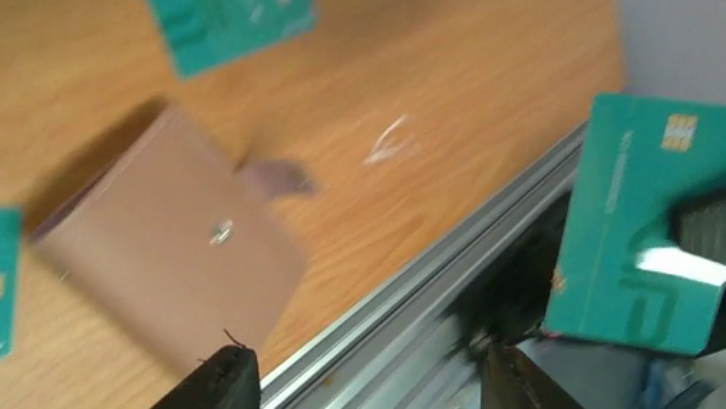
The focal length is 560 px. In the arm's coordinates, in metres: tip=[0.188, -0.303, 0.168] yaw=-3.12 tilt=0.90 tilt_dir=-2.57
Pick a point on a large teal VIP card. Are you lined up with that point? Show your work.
Large teal VIP card: pixel (627, 289)
Spot straight below the gripper: (69, 262)
Gap right in the image ≈ 0.125 m
Gap up in the image ≈ -0.005 m
Image right, in the arm's axes = (cos(yaw), sin(yaw)) = (cos(-3.12), sin(-3.12)) = (-1.000, -0.022)
Image up, in the arm's axes = (-sin(yaw), cos(yaw)) = (0.022, -1.000)
Move = gap right * image right + gap up * image up = 0.125 * (-1.000, -0.022) + (-0.005) * (0.022, -1.000) = (-0.125, 0.002) m
Goal = tip + move = (0.188, -0.303) + (-0.125, 0.002) = (0.063, -0.301) m
Length of the move = sqrt((-0.125)^2 + 0.002^2) = 0.125 m
Lined up (within 0.02 m)? 0.125 >= 0.02, so no
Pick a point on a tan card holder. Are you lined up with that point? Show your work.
Tan card holder: pixel (172, 240)
Spot straight below the gripper: (69, 262)
Gap right in the image ≈ 0.038 m
Gap up in the image ≈ 0.004 m
Image right, in the arm's axes = (cos(yaw), sin(yaw)) = (cos(-3.12), sin(-3.12)) = (-1.000, -0.022)
Image up, in the arm's axes = (-sin(yaw), cos(yaw)) = (0.022, -1.000)
Move = gap right * image right + gap up * image up = 0.038 * (-1.000, -0.022) + 0.004 * (0.022, -1.000) = (-0.038, -0.005) m
Goal = tip + move = (0.188, -0.303) + (-0.038, -0.005) = (0.150, -0.308) m
Length of the move = sqrt((-0.038)^2 + (-0.005)^2) = 0.038 m
Lined up (within 0.02 m)? 0.038 >= 0.02, so no
